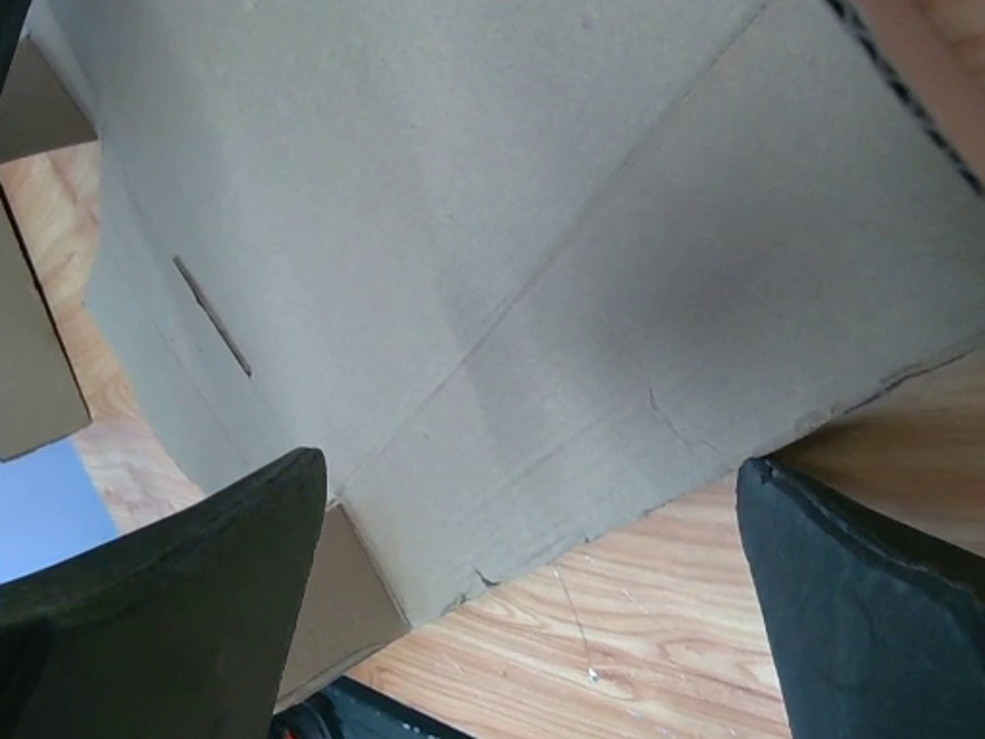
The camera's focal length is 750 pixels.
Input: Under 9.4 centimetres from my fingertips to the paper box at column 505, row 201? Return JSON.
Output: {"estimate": true}
